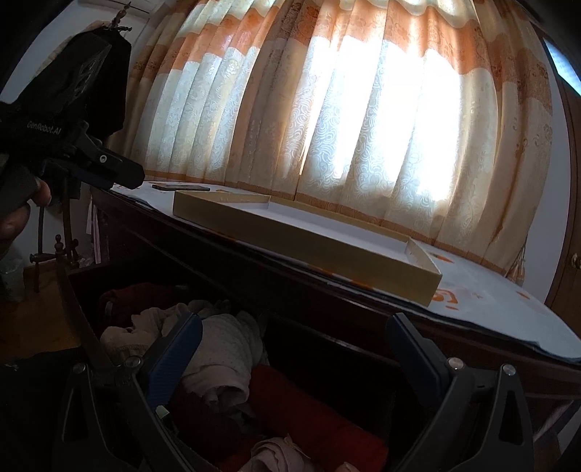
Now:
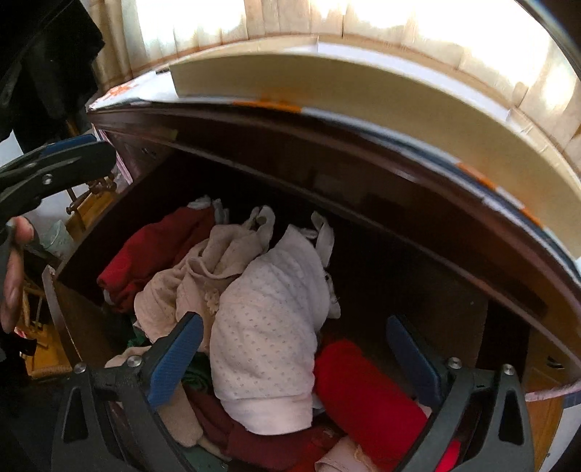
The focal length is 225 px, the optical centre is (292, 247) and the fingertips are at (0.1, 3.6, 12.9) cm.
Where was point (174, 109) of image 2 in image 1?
[168, 220]
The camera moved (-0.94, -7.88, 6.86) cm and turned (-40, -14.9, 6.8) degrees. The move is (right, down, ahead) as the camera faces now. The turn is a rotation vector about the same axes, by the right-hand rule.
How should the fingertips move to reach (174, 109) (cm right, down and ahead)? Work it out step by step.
Match in image 1: (168, 220)
Lens distortion: too large to triangulate
Depth by eye ≈ 14.2 cm
Right of the camera ≈ -9.9 cm
Down from the camera ≈ -11.6 cm
Offset = (right, down, depth) - fingertips = (-9.9, -11.6, 14.2) - (0.1, 3.6, 12.9) = (-10.0, -15.2, 1.3) cm
Between the fingers? no
